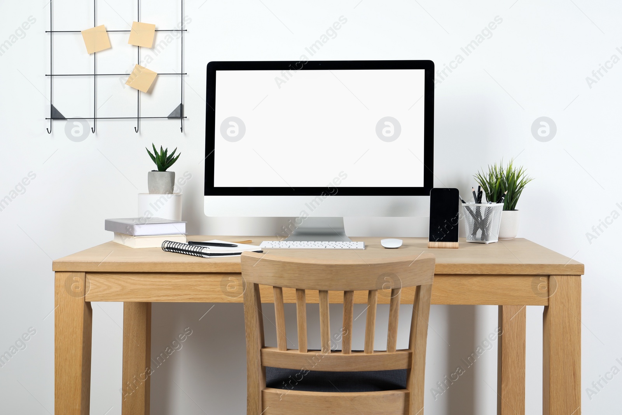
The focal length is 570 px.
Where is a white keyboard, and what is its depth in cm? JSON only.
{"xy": [310, 244], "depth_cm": 154.3}
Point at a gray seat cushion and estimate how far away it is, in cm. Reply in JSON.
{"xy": [335, 380], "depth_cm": 127.0}
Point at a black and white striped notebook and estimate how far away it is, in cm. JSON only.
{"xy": [205, 249], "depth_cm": 140.7}
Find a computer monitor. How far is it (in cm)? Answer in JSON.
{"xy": [318, 140], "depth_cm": 163.0}
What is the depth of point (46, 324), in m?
1.967
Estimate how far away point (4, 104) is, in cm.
195.6
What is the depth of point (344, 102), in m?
1.629
